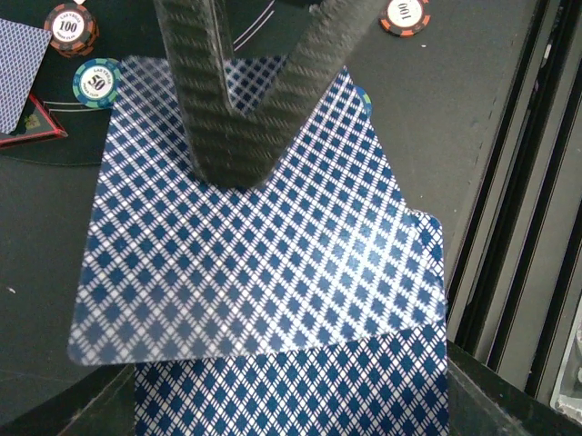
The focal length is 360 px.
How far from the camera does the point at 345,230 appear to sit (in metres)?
0.075

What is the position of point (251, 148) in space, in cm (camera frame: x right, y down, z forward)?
(-0.9, -1.5, 7.5)

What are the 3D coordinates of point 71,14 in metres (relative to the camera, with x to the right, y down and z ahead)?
(-0.176, -0.164, 0.281)

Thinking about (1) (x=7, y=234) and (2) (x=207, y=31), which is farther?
(1) (x=7, y=234)

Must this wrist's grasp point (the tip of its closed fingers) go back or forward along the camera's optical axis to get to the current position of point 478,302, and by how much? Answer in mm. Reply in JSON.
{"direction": "forward", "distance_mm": 167}

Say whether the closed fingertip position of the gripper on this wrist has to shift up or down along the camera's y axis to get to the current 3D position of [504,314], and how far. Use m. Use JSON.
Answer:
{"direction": "down", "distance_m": 0.035}

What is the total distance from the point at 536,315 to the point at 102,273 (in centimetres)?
28.9

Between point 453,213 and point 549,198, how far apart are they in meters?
0.071

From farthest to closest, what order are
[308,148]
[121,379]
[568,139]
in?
[568,139], [308,148], [121,379]

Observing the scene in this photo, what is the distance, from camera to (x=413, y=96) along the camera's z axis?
27.4 centimetres

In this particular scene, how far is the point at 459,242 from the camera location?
0.265 meters

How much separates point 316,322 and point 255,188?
0.031m

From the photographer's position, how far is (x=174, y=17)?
0.066 m

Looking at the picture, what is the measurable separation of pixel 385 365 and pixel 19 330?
1.030 feet

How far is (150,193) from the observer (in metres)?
0.072

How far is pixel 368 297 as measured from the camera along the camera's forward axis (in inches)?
2.78

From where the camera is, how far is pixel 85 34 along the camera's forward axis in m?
0.278

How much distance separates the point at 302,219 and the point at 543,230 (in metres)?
0.258

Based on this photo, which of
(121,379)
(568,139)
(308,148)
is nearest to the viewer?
(121,379)

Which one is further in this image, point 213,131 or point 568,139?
point 568,139

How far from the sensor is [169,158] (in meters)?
0.077

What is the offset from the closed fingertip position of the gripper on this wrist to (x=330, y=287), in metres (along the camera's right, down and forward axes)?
(0.007, -0.020, -0.024)

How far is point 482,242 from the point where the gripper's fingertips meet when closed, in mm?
222

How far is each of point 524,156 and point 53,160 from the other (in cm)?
37.0

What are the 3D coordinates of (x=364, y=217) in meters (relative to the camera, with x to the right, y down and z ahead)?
(0.015, -0.001, 0.076)

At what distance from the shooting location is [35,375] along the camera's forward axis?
0.891ft

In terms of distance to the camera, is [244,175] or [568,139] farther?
[568,139]
